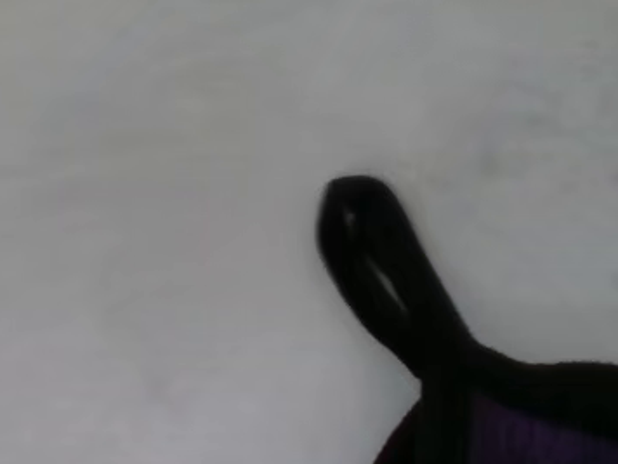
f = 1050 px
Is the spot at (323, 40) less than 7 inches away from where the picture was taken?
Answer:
no
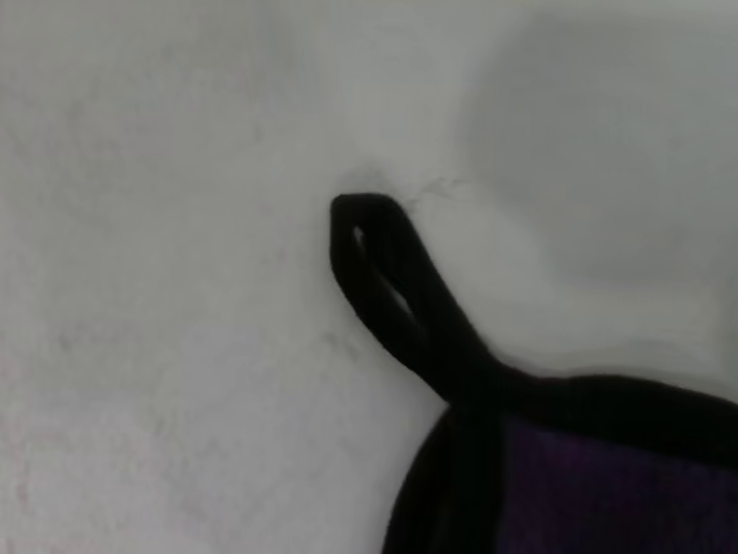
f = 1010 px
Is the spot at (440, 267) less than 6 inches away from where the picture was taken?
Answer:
no
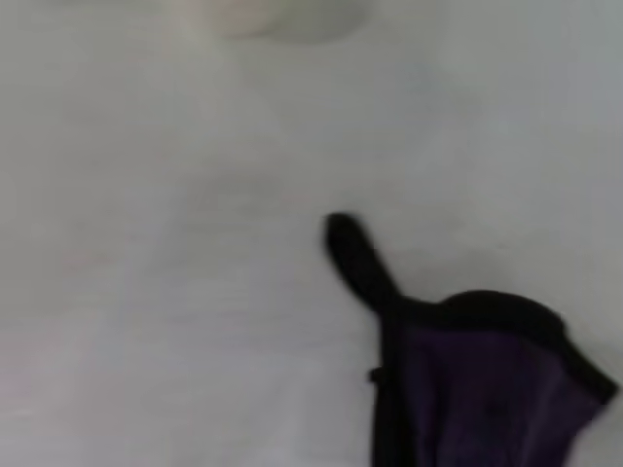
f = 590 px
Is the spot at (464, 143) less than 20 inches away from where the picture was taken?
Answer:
yes
